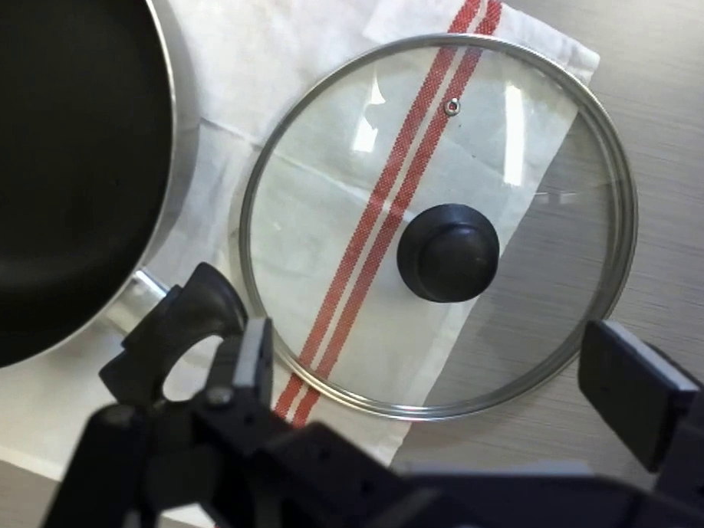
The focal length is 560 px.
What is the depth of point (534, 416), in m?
0.402
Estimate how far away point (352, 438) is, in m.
0.401
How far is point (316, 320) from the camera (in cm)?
37.7
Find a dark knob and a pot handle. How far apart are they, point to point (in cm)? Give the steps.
Dark knob: pixel (449, 242), depth: about 33.1 cm
Pot handle: pixel (196, 313), depth: about 26.3 cm
Gap across the image: about 13.9 cm
Depth gap = 33.1 - 26.3 = 6.8 cm
Total distance = sqrt(gap across the image^2 + depth gap^2) = sqrt(13.9^2 + 6.8^2) = 15.5 cm
